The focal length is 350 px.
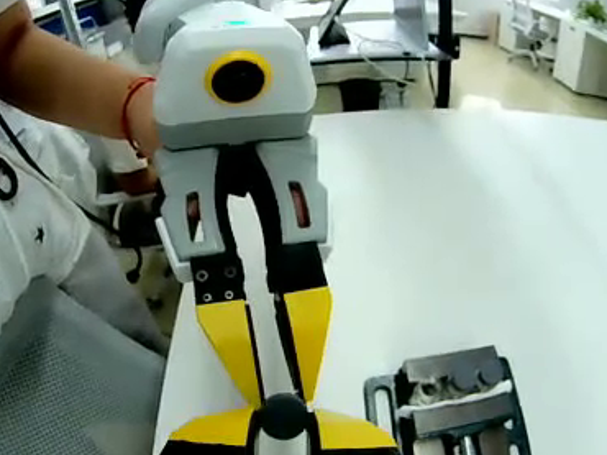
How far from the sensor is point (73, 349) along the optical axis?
235mm

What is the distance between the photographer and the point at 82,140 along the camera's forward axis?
0.84 meters

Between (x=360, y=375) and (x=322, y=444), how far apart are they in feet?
0.71

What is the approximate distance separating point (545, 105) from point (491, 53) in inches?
55.58

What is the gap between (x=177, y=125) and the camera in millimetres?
149

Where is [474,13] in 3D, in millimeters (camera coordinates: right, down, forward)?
(2139, -2587, 3292)

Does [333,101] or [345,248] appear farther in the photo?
[333,101]

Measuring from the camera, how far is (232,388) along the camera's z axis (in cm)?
28.4

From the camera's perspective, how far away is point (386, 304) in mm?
334

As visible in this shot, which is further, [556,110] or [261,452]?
[556,110]

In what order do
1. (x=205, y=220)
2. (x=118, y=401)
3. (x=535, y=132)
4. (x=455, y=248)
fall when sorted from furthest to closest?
(x=535, y=132) > (x=455, y=248) > (x=118, y=401) > (x=205, y=220)

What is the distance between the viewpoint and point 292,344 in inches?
5.45

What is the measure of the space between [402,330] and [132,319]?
0.29 m

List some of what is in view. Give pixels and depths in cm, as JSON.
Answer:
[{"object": "vise", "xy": [465, 427], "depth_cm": 20.1}, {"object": "stopper", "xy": [282, 418], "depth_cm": 10.5}]

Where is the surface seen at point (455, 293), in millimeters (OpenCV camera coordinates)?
(158, 66, 334)

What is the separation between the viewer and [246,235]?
42.8 centimetres

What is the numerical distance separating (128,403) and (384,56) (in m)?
0.70

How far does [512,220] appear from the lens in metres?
0.40
